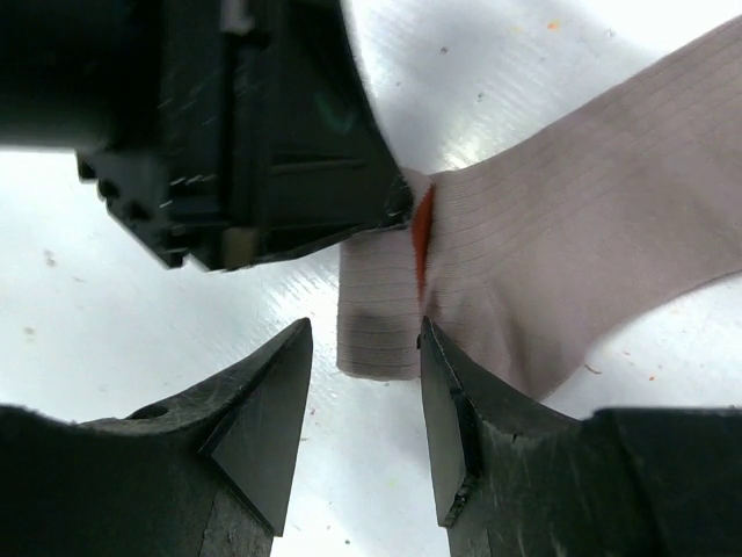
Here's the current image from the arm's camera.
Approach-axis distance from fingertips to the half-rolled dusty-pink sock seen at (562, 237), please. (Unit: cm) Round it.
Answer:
5 cm from the fingertips.
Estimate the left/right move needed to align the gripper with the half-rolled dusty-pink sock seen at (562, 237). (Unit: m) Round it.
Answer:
Around 0.08 m right.
